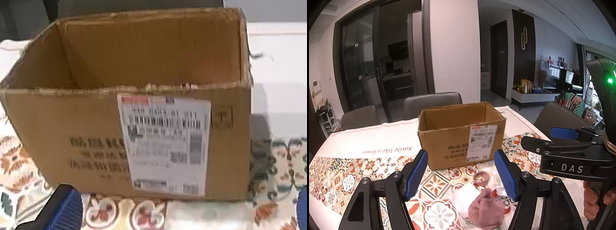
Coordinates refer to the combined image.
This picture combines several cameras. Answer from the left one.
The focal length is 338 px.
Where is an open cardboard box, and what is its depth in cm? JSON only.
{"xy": [129, 125], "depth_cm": 27.7}
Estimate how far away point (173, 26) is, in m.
0.373
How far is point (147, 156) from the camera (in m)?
0.300
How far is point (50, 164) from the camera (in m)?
0.332
